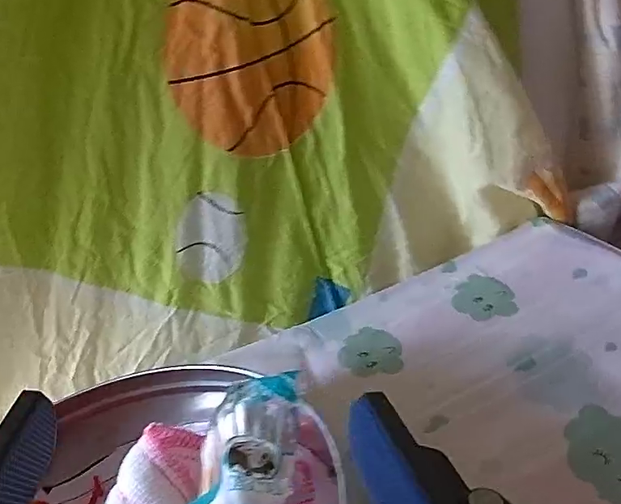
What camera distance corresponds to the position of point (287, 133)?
36.5 cm

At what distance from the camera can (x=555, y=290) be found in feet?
1.042

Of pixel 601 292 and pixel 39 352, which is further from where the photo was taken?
pixel 39 352

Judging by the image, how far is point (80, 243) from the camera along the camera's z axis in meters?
0.365

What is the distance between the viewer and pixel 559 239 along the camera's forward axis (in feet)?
1.224

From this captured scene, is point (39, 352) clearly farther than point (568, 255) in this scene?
Yes

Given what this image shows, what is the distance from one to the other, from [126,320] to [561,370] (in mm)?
328

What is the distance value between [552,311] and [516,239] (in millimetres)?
114

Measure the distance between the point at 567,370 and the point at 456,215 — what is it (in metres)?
0.190

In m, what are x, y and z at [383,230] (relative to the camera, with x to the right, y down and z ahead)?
(0.060, -0.017, 0.402)

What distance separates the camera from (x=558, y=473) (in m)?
0.193

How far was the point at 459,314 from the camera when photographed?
34.4 centimetres

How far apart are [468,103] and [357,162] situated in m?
0.098

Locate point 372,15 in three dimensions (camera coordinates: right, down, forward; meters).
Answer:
(0.053, -0.175, 0.344)

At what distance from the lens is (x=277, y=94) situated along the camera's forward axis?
354 mm

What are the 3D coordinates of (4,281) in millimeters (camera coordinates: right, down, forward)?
(-250, 23, 354)

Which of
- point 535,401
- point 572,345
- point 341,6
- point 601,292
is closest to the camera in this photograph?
point 535,401

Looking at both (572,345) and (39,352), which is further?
(39,352)

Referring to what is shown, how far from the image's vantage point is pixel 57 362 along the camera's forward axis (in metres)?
0.392

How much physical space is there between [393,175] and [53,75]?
27.1 cm

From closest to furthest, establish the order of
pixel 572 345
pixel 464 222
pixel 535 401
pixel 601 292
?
pixel 535 401, pixel 572 345, pixel 601 292, pixel 464 222

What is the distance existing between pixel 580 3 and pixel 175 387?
469mm

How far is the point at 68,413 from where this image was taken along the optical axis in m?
0.282
